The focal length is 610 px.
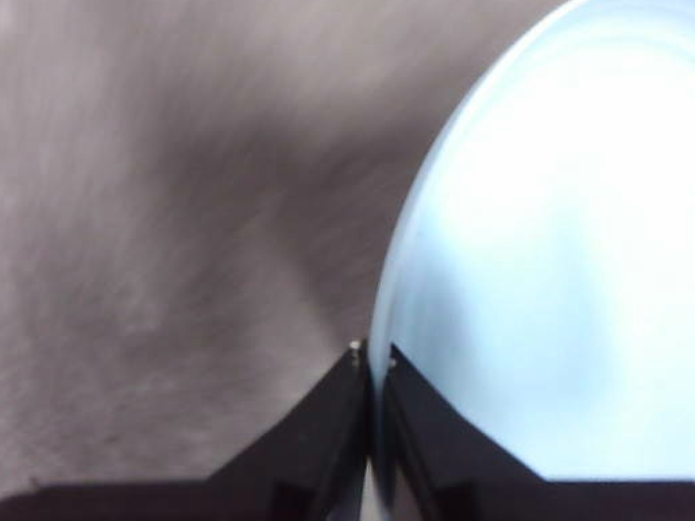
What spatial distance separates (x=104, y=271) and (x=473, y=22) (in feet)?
0.692

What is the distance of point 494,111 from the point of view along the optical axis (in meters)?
0.148

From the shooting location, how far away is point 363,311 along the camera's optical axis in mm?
255

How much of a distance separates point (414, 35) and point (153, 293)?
17.4 centimetres

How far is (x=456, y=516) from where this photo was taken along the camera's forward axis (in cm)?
6.3

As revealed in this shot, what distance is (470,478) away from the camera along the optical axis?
0.079 metres

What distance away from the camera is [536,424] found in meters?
0.164

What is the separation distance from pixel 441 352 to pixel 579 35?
88mm

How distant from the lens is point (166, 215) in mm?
265

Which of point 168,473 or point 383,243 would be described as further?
point 383,243

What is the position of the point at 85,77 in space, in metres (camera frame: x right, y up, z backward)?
(-0.119, 0.083, -0.283)

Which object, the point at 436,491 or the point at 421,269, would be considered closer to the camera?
the point at 436,491

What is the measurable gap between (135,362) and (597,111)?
19.1 centimetres

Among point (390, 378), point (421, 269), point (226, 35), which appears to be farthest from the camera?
point (226, 35)

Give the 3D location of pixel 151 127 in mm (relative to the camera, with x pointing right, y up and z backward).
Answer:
(-87, 60, -277)

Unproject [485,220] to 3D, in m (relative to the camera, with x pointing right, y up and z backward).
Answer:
(0.035, 0.010, -0.153)

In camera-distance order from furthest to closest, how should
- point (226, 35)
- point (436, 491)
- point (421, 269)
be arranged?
1. point (226, 35)
2. point (421, 269)
3. point (436, 491)

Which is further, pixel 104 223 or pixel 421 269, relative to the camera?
pixel 104 223

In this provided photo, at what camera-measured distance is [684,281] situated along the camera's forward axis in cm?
18.6

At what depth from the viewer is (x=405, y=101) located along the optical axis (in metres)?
0.286

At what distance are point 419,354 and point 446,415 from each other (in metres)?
0.047

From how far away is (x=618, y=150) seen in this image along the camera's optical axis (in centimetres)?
16.9

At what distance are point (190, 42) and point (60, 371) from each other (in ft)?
0.518
